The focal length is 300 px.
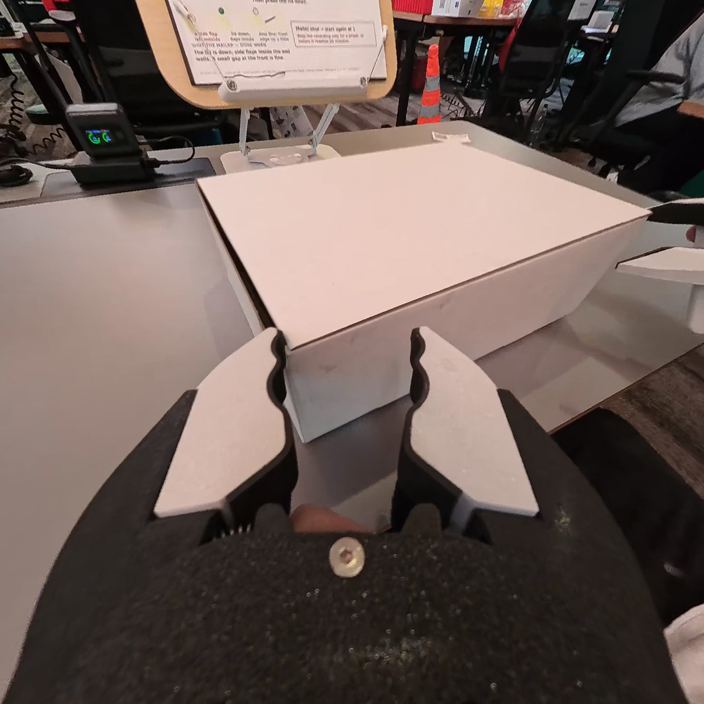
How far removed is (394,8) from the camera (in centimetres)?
233.9

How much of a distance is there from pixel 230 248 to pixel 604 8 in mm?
3700

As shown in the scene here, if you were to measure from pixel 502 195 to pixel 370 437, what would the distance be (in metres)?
0.231

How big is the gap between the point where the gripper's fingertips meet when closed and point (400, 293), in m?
0.040

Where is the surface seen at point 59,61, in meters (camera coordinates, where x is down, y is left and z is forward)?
(-1.615, 1.625, 1.641)

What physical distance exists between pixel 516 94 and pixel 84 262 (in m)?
3.283

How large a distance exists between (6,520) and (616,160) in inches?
100.56

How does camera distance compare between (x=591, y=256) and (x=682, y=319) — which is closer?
(x=591, y=256)

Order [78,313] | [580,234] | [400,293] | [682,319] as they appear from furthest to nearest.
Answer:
[682,319]
[78,313]
[580,234]
[400,293]

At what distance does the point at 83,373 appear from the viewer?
25.3 cm

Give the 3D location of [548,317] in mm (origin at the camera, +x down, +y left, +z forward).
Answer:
(-34, -191, 287)

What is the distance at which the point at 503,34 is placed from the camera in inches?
92.65

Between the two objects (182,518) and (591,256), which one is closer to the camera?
(182,518)

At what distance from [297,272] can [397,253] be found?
2.55 inches

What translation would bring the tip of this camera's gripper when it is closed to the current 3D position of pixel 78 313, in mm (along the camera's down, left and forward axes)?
(-29, 274, 154)

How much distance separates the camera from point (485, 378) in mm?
94

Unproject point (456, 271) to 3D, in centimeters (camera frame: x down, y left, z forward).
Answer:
(-4.9, -6.3, 17.7)

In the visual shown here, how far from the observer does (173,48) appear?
14.04 inches

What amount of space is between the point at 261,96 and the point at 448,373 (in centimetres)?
48.8

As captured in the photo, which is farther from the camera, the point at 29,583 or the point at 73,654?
the point at 29,583

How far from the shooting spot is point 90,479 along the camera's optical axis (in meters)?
0.201

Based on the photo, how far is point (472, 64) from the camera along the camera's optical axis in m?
4.168

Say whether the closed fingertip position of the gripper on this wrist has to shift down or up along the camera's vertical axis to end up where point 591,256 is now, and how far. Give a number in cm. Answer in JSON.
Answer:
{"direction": "up", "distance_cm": 6.6}

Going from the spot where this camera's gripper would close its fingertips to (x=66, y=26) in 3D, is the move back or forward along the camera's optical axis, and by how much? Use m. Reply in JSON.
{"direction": "forward", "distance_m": 1.072}

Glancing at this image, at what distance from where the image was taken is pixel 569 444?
0.307 m

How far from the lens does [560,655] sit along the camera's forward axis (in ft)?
0.130

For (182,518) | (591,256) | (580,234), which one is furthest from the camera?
(591,256)
